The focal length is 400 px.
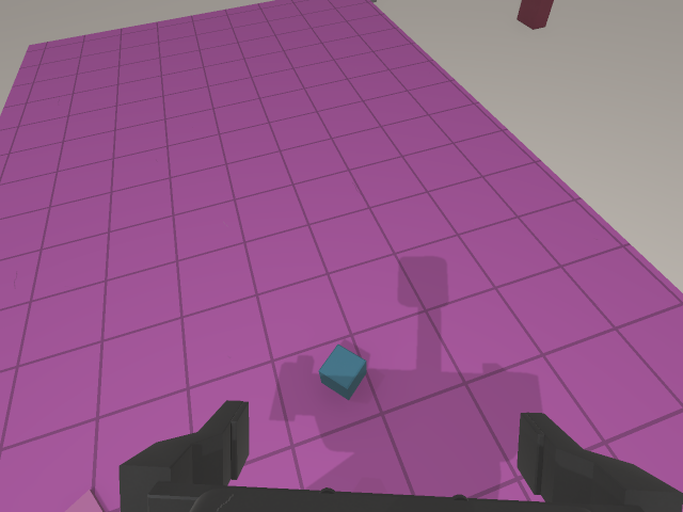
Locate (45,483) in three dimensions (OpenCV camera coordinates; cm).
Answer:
(-16.7, 12.8, 22.4)

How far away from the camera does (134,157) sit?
41.3cm

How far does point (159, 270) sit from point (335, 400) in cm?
17.7

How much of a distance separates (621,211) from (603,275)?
132.9 cm

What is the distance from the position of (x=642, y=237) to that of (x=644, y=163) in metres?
0.403

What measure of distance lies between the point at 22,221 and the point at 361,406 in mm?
347

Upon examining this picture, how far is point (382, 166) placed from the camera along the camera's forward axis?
1.250ft

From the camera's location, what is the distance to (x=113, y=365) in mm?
267

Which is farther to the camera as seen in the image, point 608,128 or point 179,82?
point 608,128

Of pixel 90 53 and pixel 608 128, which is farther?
pixel 608 128

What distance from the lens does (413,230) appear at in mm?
327

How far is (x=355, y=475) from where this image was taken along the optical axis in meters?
0.218

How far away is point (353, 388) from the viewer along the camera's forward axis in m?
0.240

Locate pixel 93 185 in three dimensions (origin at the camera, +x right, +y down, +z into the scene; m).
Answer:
(-0.243, -0.069, 0.388)

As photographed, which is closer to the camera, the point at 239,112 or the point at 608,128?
the point at 239,112

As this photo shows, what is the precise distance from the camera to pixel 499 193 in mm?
349

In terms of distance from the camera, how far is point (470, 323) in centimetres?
27.1
